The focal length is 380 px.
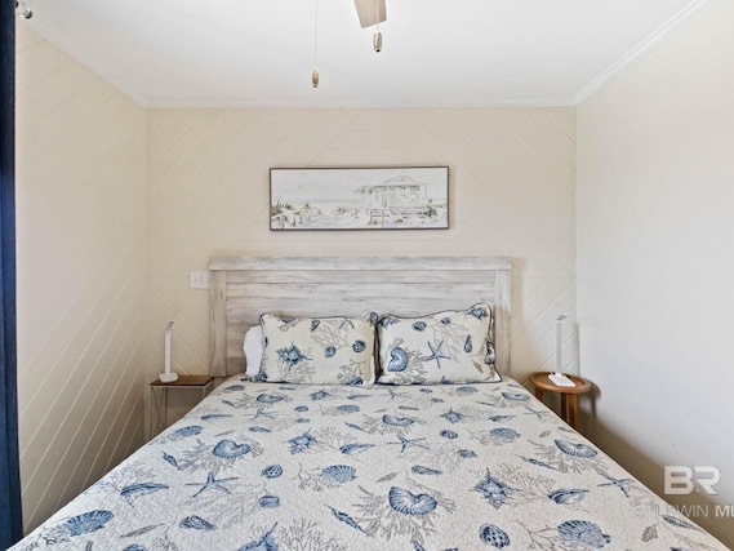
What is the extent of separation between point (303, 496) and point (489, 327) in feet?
5.22

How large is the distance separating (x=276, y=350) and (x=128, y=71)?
71.2 inches

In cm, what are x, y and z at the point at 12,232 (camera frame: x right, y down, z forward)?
(-135, -16, 152)

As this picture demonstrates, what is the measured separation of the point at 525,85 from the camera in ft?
7.70

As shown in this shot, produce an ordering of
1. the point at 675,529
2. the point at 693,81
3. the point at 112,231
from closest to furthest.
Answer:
the point at 675,529
the point at 693,81
the point at 112,231

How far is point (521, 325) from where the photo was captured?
2.56 m

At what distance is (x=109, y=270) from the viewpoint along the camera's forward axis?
2.29 m

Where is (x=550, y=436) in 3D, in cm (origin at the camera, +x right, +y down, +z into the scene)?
(75, 66, 154)

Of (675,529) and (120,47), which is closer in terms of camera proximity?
(675,529)

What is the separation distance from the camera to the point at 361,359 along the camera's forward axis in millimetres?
2264

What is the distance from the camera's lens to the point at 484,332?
2.32 metres

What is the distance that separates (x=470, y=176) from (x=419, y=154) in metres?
0.37

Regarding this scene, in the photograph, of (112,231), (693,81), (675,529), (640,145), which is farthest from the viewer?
(112,231)

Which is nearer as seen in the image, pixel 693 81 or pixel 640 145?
pixel 693 81

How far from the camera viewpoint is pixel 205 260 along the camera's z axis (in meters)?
2.63

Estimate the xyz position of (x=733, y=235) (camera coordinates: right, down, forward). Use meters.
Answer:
(1.38, -0.15, 1.39)

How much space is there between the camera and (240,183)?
8.59ft

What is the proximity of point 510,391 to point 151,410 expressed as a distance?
2.29 m

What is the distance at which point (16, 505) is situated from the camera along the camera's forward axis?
1.53 metres

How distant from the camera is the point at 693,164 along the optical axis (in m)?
1.58

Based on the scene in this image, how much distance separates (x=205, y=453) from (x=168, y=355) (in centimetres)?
126

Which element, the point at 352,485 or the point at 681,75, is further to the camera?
the point at 681,75

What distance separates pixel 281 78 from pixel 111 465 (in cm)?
252
